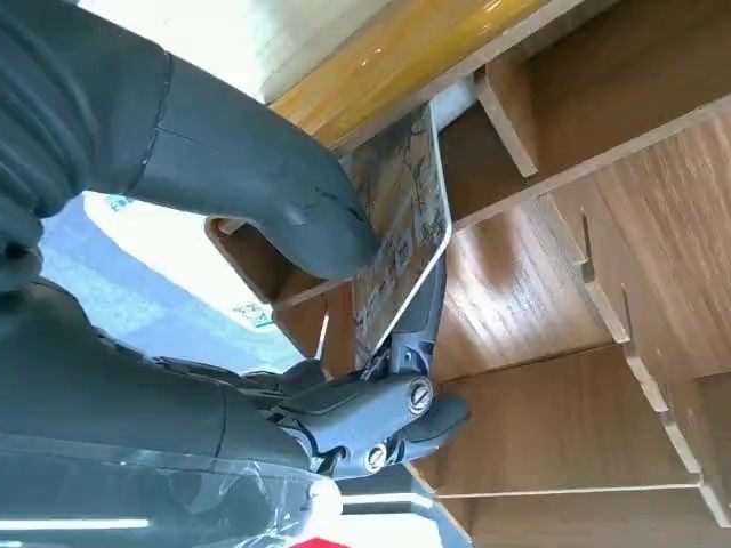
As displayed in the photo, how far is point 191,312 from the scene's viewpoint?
2.024 metres

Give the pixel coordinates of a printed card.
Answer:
(403, 218)

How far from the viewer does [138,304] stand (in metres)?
2.017

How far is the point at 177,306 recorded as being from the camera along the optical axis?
6.540 ft

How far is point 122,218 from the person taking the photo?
22.8cm

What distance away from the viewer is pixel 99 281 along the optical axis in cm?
191.8
